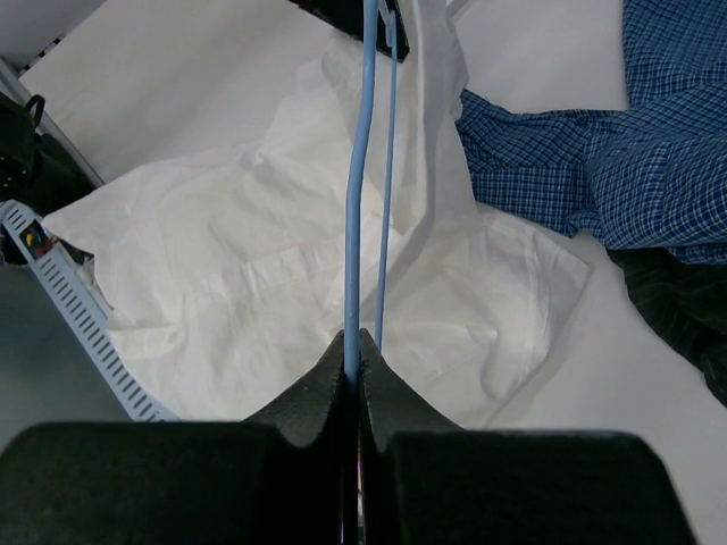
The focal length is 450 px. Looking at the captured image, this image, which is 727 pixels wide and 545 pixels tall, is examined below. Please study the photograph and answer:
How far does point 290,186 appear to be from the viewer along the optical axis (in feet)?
1.381

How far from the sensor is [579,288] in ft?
1.330

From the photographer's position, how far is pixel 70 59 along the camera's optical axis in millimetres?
620

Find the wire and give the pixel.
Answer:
(354,204)

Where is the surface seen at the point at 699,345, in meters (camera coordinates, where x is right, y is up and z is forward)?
(0.275, -0.057, 0.360)

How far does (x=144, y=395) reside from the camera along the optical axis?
45.4 centimetres

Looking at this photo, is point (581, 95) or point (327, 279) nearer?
point (327, 279)

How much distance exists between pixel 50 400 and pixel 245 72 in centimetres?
43.9

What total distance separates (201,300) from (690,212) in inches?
14.17

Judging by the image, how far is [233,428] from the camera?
3.4 centimetres

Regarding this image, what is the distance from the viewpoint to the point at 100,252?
483mm

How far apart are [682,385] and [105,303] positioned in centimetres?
57.2

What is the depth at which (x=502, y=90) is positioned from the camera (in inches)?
18.77

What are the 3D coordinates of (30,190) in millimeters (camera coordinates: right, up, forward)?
(-360, 93, 476)

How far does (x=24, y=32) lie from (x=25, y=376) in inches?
20.26

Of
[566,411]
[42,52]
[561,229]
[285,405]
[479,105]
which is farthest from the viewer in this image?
[42,52]

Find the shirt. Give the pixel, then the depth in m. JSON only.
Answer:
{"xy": [250, 273], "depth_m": 0.407}

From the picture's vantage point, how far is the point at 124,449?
1.29 inches
